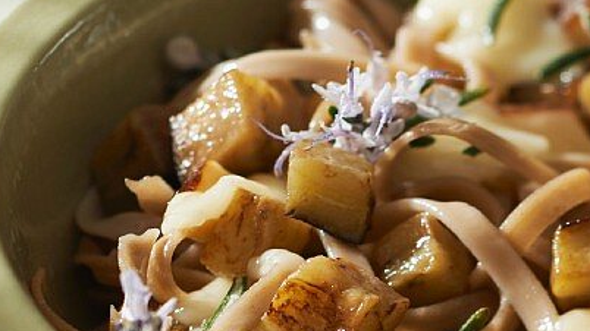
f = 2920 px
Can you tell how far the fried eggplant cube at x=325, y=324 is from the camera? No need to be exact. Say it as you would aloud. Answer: Forty-five centimetres.
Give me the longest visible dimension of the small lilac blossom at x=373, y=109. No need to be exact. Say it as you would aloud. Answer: Three centimetres.
